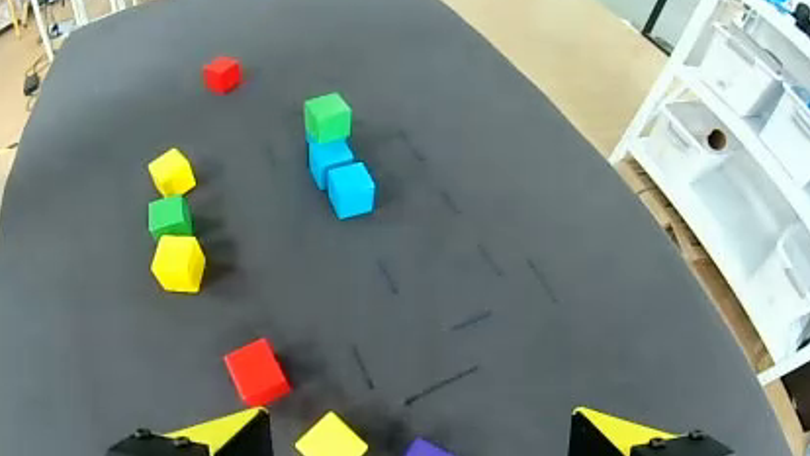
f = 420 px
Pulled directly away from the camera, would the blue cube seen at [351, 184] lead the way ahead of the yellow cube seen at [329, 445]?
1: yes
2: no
1: yes
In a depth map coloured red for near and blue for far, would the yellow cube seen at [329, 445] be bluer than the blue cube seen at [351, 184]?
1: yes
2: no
2: no
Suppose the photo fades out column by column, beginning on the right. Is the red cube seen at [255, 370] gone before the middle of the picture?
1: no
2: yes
1: no
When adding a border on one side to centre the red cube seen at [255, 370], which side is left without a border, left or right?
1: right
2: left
1: right
